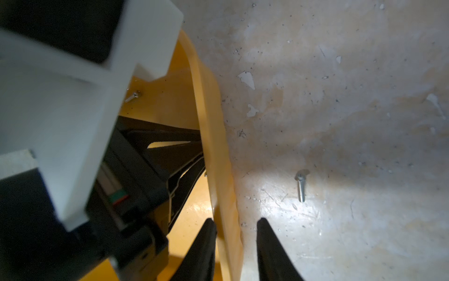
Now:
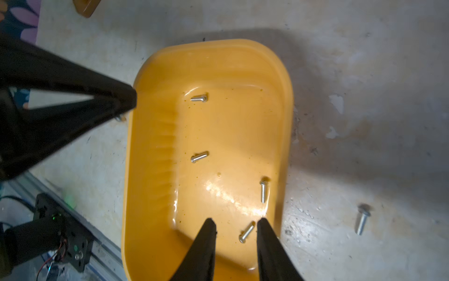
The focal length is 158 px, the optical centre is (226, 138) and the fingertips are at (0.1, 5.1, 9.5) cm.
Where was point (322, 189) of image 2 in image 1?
[260, 169]
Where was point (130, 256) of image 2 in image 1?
out of view
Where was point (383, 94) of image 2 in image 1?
[283, 58]
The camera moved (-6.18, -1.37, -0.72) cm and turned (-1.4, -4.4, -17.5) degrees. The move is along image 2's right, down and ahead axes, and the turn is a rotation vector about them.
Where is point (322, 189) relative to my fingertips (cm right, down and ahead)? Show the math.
In image 1: (260, 169)
Lens distortion: small
With the camera's turn undone = (260, 169) rotated by (1.4, 4.4, 17.5) degrees = (262, 176)
Disparity in x = 262 - 322 = -60 px
Pixels from centre = 262 - 226 = 36 px
Depth = (focal length · move right - pixels from centre · move ahead) / disparity = (158 · (-6.18) - 36 · (-0.72)) / (-60) = (-976.44 - (-25.92)) / (-60) = -950.52 / (-60) = 15.8 cm
Right of the camera ≈ 9.6 cm
Down from the camera ≈ 4.7 cm
From the fingertips = (right, down, depth) - fingertips = (9.6, 4.7, 15.8) - (0.1, 5.1, 9.5) = (9.5, -0.4, 6.3) cm
Between the fingers? no
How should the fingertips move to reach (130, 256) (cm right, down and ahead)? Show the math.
In image 1: out of view, so can't triangulate
Estimated depth ≈ 17.2 cm
Right of the camera ≈ -10.6 cm
Down from the camera ≈ 12.1 cm
From the fingertips = (right, down, depth) - fingertips = (-10.6, 12.1, 17.2) - (0.1, 5.1, 9.5) = (-10.7, 7.0, 7.7) cm
Between the fingers? no
